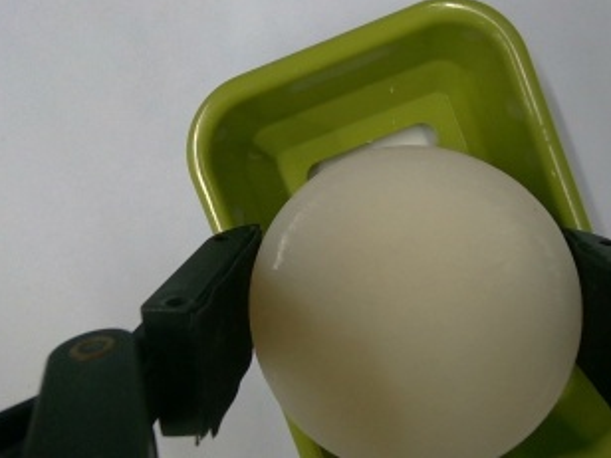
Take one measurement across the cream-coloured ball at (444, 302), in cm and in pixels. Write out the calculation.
Real size ≈ 6.2 cm
Edge pixels: (250, 302), (580, 302)
Size in pixels = 580 - 250 = 330 px
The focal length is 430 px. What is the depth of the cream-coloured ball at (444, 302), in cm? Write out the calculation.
Depth = focal length * real size / size in pixels = 430 * 6.2 / 330 = 8.1 cm
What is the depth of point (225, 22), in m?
0.14
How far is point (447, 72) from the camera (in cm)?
13.2
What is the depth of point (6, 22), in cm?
15.0
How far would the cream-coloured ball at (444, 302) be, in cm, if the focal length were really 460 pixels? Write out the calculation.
Depth = focal length * real size / size in pixels = 460 * 6.2 / 330 = 8.6 cm
